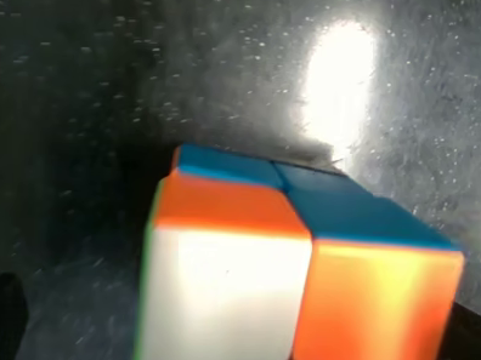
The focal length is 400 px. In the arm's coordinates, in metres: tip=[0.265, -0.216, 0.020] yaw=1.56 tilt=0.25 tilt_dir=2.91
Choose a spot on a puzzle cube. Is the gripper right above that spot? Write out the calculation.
Puzzle cube: at (303, 268)
Spot straight below the gripper: (216, 284)
Error right in the picture ≈ 0.013 m
Error up in the picture ≈ 0.020 m
Picture right, in the arm's axes = (cos(yaw), sin(yaw)) = (cos(1.56), sin(1.56)) = (0.011, 1.000)
Picture up, in the arm's axes = (-sin(yaw), cos(yaw)) = (-1.000, 0.011)
Move = error right · picture right + error up · picture up = 0.013 · (0.011, 1.000) + 0.020 · (-1.000, 0.011) = (-0.020, 0.013) m
Target = tip + move = (0.265, -0.216) + (-0.020, 0.013) = (0.245, -0.203) m
Length of the move = √((-0.020)² + 0.013²) = 0.024 m
Lined up (within 0.02 m)? 0.024 ≥ 0.02, so no
